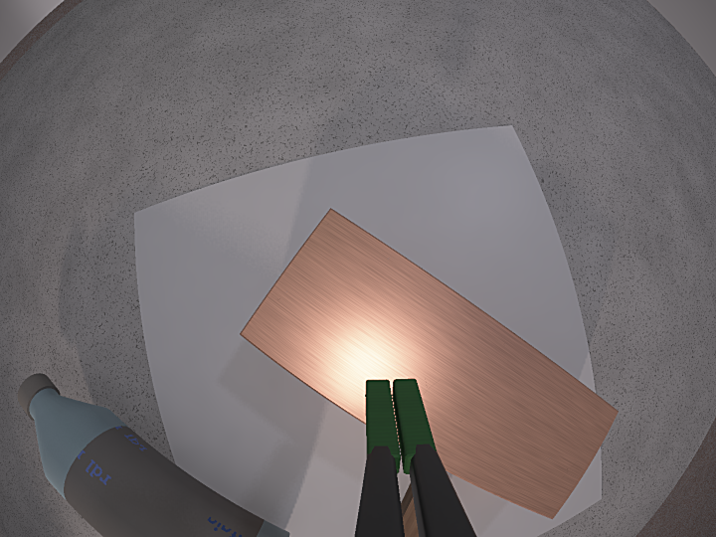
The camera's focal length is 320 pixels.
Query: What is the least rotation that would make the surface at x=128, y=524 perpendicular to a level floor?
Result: 69°
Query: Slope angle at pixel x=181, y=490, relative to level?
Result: 82°
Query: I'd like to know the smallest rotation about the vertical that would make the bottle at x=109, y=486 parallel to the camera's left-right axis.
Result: 27°
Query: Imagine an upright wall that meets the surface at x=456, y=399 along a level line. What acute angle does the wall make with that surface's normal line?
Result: 0°
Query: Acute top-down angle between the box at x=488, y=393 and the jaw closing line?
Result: 34°
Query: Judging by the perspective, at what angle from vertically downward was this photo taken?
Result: 11°
